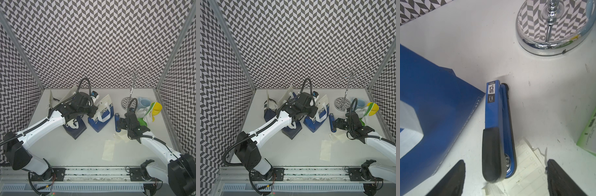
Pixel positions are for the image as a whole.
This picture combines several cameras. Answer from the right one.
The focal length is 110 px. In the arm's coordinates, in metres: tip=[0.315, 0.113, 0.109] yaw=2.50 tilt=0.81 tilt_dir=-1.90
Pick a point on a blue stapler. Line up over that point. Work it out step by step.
Blue stapler: at (497, 119)
Where the gripper would land: (520, 152)
Offset right in the image ≈ -0.022 m
Offset up in the image ≈ 0.045 m
Image right, in the arm's axes = (cos(yaw), sin(yaw)) = (cos(2.50), sin(2.50)) = (-0.801, 0.598)
Image up, in the arm's axes = (-sin(yaw), cos(yaw)) = (-0.598, -0.801)
Move = offset right × image right + offset up × image up = -0.022 × (-0.801, 0.598) + 0.045 × (-0.598, -0.801) = (-0.009, -0.049) m
Target = tip + move = (0.315, 0.113) + (-0.009, -0.049) = (0.306, 0.064) m
Length of the move = √((-0.009)² + (-0.049)²) = 0.050 m
Lined up already (within 0.02 m)? 0.050 ≥ 0.02, so no
